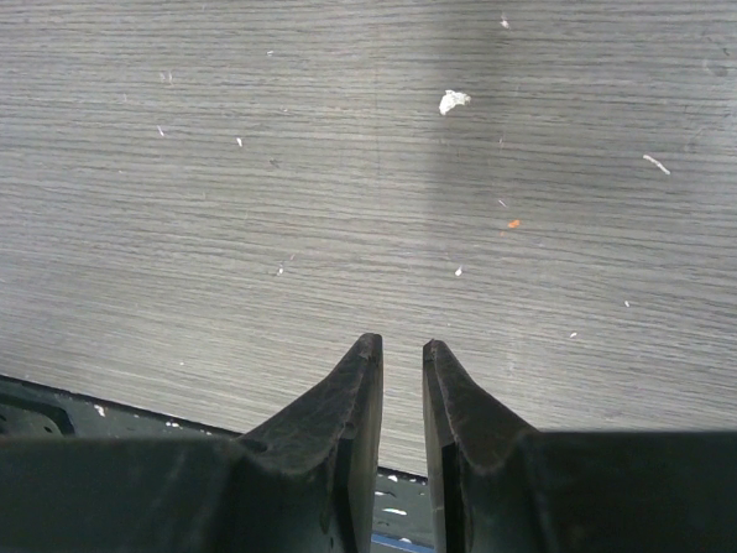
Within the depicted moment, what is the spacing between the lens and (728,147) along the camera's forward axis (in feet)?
0.47

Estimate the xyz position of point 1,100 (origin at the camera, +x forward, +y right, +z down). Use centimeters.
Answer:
(23.5, -15.2, -7.3)

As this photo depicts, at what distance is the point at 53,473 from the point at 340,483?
4.2cm

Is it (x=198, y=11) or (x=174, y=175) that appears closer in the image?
(x=198, y=11)

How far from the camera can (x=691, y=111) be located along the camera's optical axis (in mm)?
144

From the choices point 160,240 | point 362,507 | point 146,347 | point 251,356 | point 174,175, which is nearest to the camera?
point 362,507

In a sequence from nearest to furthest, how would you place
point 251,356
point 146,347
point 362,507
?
point 362,507 → point 251,356 → point 146,347

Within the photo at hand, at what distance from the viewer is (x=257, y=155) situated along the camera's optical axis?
204 millimetres

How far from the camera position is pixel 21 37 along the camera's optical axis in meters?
0.21

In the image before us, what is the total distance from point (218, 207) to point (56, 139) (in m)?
0.08

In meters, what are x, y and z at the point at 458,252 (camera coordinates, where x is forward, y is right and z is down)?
(0.195, 0.033, -0.009)

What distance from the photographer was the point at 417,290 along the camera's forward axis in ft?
0.69

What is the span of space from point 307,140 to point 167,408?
0.674 ft

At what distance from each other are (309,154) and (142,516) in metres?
0.17

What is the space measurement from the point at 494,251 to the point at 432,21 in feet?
0.26

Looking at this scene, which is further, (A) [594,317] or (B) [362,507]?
(A) [594,317]

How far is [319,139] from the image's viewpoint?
191 mm

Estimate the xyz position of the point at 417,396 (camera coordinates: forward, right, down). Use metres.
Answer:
(0.243, 0.023, 0.055)

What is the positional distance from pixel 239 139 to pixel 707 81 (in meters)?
0.15

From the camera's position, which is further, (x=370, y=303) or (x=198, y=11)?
(x=370, y=303)

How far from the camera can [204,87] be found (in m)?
0.20

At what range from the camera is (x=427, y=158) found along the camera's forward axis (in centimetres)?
18.0

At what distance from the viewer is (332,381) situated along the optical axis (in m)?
0.11
